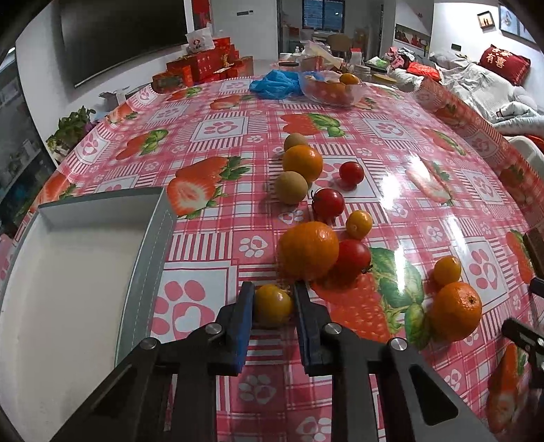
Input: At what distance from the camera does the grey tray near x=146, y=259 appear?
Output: 11.3 centimeters.
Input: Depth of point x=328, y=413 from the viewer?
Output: 7.8 centimeters.
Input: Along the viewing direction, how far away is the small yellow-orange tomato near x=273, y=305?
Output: 10.3 centimeters.
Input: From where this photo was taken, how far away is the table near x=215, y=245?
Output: 15.3 centimeters.
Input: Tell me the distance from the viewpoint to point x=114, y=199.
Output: 14.9 centimeters.
